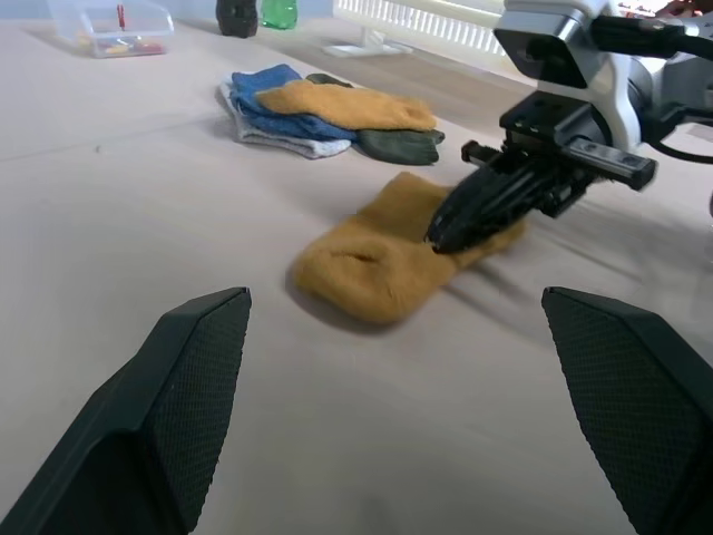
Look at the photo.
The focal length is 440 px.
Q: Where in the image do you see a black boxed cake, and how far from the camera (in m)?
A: There isn't a black boxed cake in this view.
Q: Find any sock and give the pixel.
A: <378, 250>
